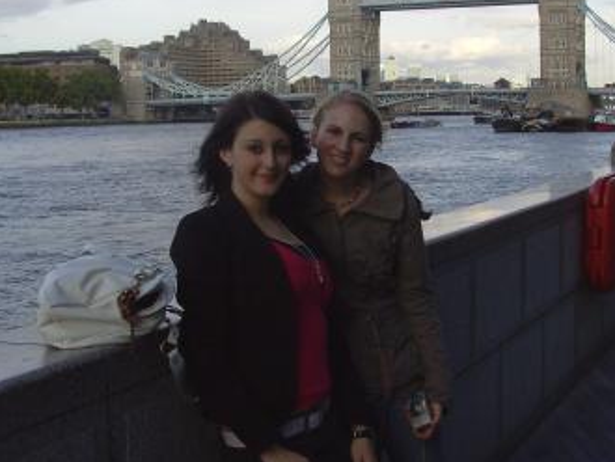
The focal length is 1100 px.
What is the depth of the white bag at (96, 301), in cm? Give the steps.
Edges: (37, 299), (171, 299)
Actual size ≈ 18.0 cm
Size in the image = 171 − 37 = 134 px
Depth = focal length × actual size / size in the image = 1100 × 18.0 / 134 = 147.8 cm
